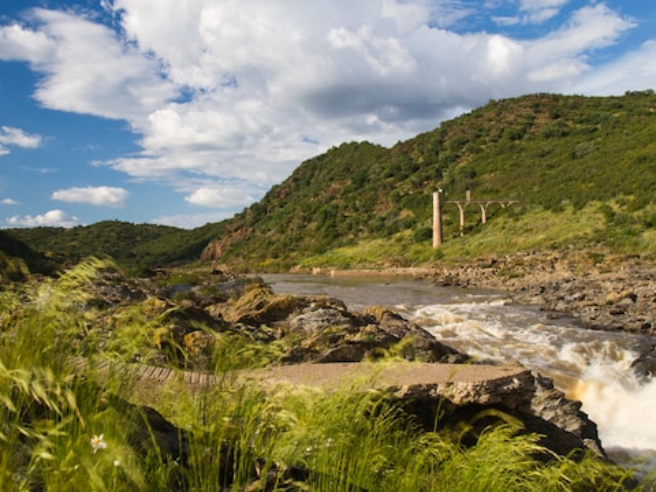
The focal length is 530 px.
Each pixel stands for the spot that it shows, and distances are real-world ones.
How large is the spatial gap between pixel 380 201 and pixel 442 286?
40912 millimetres

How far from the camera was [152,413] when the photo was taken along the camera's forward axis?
350cm

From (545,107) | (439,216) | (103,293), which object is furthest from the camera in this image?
(545,107)

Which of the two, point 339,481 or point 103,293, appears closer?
point 339,481

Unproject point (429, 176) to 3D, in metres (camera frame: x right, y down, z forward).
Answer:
(13.33, -9.10, 70.29)

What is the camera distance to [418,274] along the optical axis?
1561 inches

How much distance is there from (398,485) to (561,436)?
13.4ft

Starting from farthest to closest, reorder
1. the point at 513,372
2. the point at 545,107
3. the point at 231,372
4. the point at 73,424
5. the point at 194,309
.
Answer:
the point at 545,107
the point at 194,309
the point at 513,372
the point at 231,372
the point at 73,424

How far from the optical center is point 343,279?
4051 centimetres

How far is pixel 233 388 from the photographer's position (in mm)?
3236

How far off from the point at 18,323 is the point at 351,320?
10538 millimetres

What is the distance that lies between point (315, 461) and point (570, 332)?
47.5 ft

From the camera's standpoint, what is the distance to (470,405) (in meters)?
6.11

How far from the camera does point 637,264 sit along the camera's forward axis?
88.2 ft

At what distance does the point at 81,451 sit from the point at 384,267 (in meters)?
45.4

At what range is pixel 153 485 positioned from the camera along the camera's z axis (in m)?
2.55

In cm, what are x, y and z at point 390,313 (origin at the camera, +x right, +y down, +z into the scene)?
(184, 202, 1593)

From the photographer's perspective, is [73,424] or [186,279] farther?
[186,279]

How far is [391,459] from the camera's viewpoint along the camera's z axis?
3.99 meters

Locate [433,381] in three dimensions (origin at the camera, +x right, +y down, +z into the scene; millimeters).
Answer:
(1199, 1551, 6117)

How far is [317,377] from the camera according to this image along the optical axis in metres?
6.98

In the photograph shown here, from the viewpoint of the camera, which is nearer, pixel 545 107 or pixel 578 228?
pixel 578 228

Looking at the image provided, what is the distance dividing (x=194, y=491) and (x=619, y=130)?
66.7 meters
